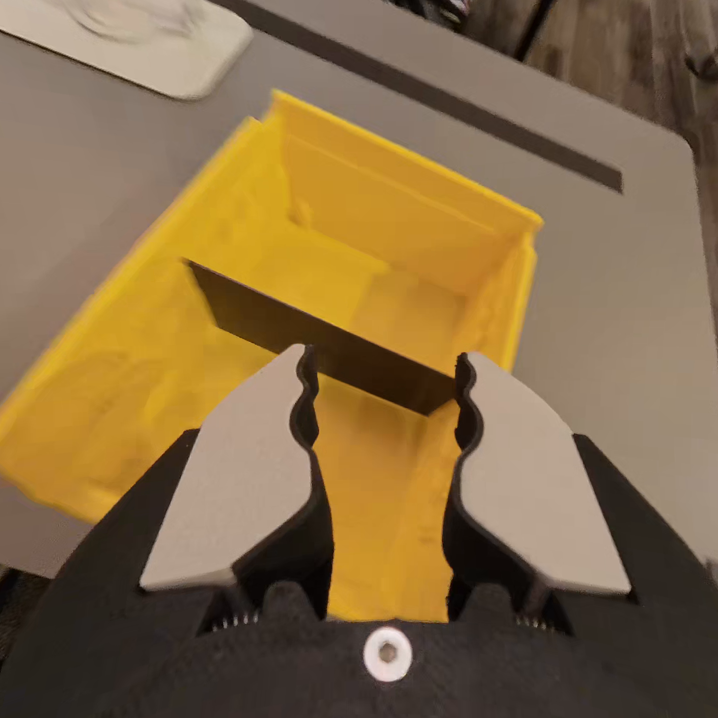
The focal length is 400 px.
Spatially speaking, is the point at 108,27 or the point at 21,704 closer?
the point at 21,704

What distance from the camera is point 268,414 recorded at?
0.10 m

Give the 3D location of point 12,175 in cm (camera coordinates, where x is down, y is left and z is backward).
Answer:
(-14.7, 28.0, -35.7)

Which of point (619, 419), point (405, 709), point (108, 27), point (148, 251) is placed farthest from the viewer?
point (108, 27)

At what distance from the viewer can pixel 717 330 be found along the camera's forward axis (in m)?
1.43

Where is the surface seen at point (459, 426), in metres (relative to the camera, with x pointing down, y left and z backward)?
(0.019, -0.028, -0.103)

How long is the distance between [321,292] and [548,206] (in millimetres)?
306

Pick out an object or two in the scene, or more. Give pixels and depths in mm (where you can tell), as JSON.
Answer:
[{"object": "black divider", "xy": [323, 345]}, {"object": "yellow bin", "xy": [68, 422], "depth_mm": 208}]

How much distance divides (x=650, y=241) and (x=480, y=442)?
535mm

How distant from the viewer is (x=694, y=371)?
39.0 centimetres

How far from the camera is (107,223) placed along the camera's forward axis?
1.155ft

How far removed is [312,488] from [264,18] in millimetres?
628

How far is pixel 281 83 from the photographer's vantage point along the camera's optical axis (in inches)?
18.59

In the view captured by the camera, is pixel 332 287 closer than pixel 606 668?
No

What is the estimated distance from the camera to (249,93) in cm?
45.5

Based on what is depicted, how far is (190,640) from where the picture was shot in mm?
53

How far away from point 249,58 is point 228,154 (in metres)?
0.30

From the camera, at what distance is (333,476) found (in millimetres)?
282
